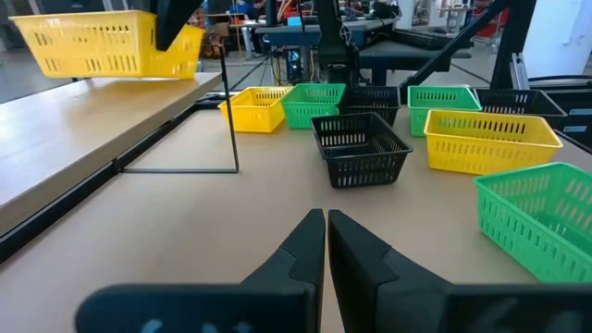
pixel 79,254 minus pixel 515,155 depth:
-7.6 cm.
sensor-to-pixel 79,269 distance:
27.7 cm.
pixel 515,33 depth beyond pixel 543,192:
27.2 cm.
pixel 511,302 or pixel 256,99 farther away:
Pixel 256,99.
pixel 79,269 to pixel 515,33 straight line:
79.6 cm.
